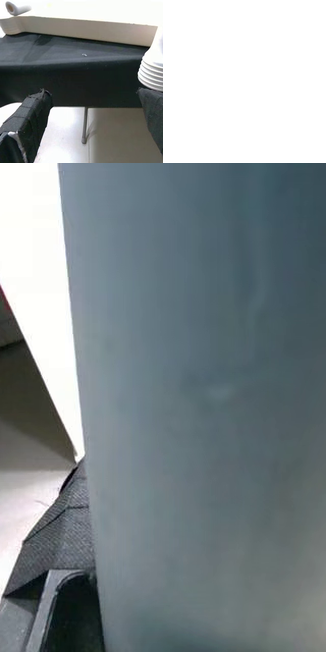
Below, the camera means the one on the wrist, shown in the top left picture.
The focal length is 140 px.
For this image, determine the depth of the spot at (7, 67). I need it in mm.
The spot at (7, 67) sits about 235 mm away.
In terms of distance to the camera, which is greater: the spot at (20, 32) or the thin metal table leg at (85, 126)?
I think the thin metal table leg at (85, 126).
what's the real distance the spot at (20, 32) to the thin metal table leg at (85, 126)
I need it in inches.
Looks like 24.9 in.
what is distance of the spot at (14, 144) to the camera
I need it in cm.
I'd estimate 6.2 cm.
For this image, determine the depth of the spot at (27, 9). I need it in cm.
Its depth is about 30.1 cm.
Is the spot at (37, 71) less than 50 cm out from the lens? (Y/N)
Y.
